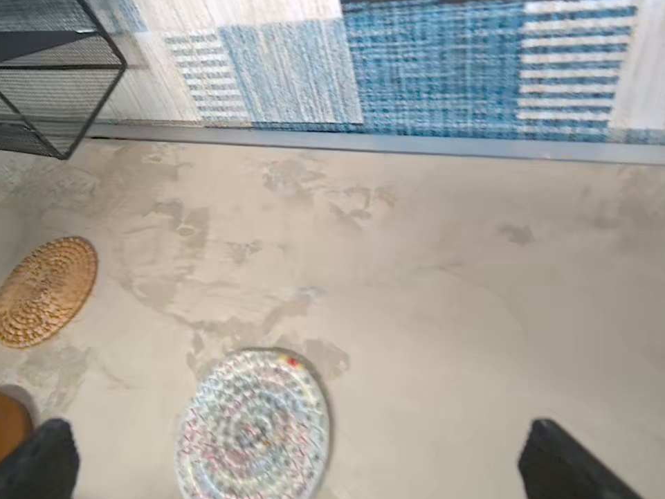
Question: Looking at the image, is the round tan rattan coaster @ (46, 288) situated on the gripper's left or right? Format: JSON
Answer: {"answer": "left"}

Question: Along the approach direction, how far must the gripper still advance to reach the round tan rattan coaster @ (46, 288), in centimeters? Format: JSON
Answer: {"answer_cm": 29.4}

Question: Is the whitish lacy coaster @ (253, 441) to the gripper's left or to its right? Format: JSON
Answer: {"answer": "left"}

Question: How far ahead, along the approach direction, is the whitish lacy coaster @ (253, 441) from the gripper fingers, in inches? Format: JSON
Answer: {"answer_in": 5.5}

